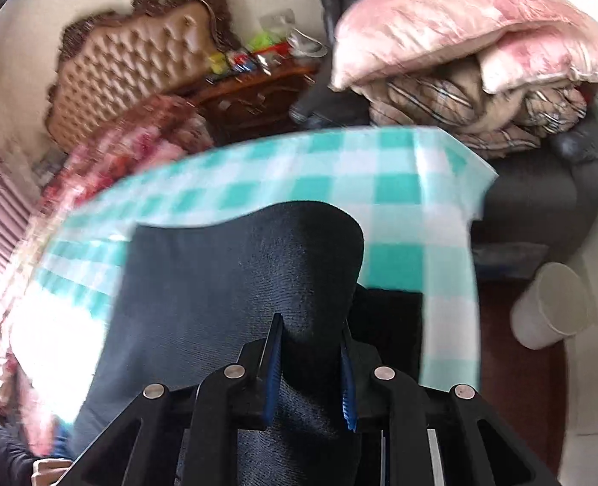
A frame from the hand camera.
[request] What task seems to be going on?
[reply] Handling or folding dark fabric
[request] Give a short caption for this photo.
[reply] Gripper holding dark cloth
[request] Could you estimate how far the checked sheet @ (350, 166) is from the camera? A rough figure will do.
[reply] Approximately 0.34 m.
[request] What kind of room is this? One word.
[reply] Bedroom
